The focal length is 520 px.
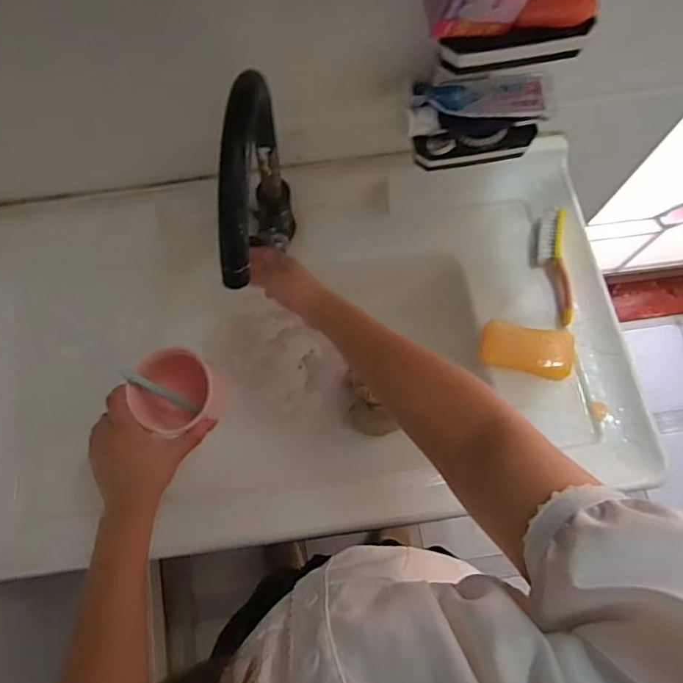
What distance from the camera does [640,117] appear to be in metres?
0.759

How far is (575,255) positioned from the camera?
2.310ft

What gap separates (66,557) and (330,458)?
33.8cm

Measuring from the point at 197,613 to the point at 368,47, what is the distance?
1258 millimetres

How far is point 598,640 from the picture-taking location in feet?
0.696

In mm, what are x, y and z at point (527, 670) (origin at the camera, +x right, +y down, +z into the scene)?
(74, 134, 213)

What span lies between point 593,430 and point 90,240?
67.8 cm

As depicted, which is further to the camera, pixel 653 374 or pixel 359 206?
pixel 653 374

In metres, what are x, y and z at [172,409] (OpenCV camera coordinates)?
(-0.172, 0.069, 0.507)

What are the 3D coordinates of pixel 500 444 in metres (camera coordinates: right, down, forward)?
(0.108, 0.072, 0.368)

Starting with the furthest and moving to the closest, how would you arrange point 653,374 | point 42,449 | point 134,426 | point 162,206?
point 653,374 > point 162,206 > point 42,449 > point 134,426

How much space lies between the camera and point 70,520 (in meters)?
0.587

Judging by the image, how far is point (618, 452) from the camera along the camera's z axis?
634 millimetres

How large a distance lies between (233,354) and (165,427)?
24.4 cm

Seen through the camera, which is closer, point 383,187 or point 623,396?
point 623,396

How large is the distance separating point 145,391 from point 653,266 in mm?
1653

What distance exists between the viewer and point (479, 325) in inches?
27.60

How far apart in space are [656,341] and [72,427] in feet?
5.533

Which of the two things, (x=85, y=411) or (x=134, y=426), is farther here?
(x=85, y=411)

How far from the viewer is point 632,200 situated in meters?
1.352

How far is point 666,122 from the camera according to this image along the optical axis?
2.534 ft

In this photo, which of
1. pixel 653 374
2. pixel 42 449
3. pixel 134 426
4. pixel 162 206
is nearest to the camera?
pixel 134 426

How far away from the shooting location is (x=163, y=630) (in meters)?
1.221
